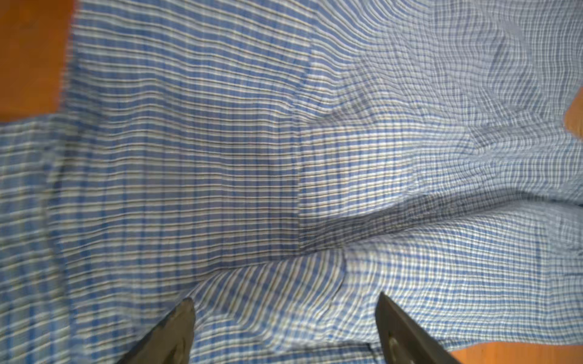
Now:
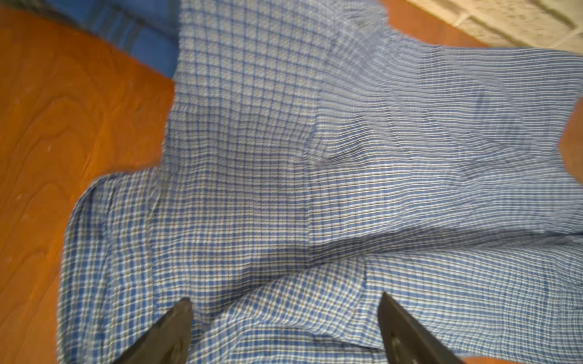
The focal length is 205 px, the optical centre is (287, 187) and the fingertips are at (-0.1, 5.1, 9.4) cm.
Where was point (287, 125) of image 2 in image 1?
[268, 65]
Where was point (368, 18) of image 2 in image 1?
out of view
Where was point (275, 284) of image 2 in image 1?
[244, 277]
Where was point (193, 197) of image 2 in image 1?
[125, 165]
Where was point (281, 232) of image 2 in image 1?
[261, 213]
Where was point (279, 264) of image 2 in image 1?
[260, 255]
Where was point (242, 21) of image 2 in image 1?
out of view
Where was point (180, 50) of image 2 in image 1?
out of view
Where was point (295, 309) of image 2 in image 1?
[269, 311]
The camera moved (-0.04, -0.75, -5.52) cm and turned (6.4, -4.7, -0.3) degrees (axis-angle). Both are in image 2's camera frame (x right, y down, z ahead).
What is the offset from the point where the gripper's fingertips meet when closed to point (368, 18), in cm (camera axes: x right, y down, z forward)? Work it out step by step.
Same point in image 1: out of view, so can't triangulate
Depth by eye ≈ 20.6 cm
Right of the camera ≈ 8.2 cm
Down from the camera ≈ -16.0 cm
From the fingertips = (right, down, depth) - fingertips = (8.2, -16.0, 20.6) - (-0.1, 5.1, 9.4) = (8.3, -21.1, 11.2) cm
If I closed now, would that point be between the fingertips? no
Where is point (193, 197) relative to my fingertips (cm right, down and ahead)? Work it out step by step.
Same point in image 1: (125, 165)
Lens distortion: small
Corrected for the turn = (125, 165) rotated by (-6.4, 4.7, 0.3) degrees = (152, 188)
Disparity in x = 152 - 193 = -41 px
Pixels from centre = 152 - 287 = -135 px
Depth = (focal length · move right - pixels from centre · move ahead) / disparity = (205 · (-0.04) - (-135) · (-5.52)) / (-41) = (-8.2 - 745.2) / (-41) = -753.4 / (-41) = 18.4 cm
Right of the camera = (x - centre x) · depth / focal length = (193 - 287) · 18.4 / 205 = -8.4 cm
Down from the camera = (y - centre y) · depth / focal length = (197 - 187) · 18.4 / 205 = 0.9 cm
From the fingertips = (right, down, depth) - fingertips = (-8.4, 0.9, 18.4) - (-0.1, 5.1, 9.4) = (-8.3, -4.2, 9.0) cm
If I closed now, would that point be between the fingertips? no
